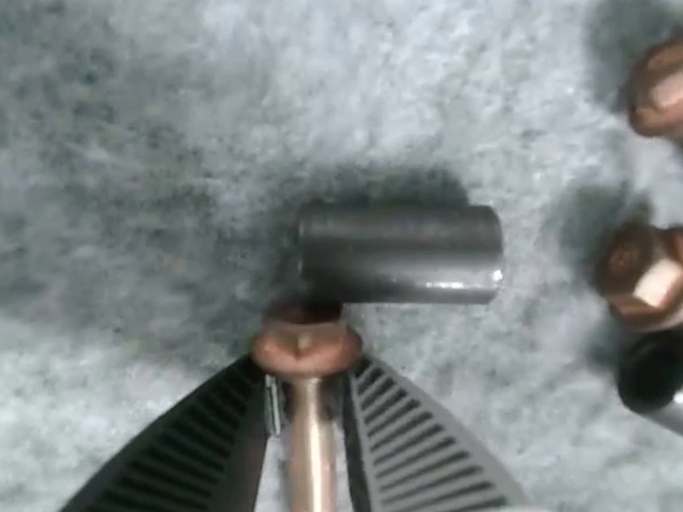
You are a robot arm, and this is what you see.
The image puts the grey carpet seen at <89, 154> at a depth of 10.1 cm.
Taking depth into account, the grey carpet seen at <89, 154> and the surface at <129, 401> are 4.9 cm apart.
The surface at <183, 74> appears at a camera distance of 9.8 cm.
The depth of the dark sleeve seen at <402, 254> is 9.9 cm.
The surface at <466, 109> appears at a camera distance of 10.3 cm.
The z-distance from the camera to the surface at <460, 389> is 12.0 cm.
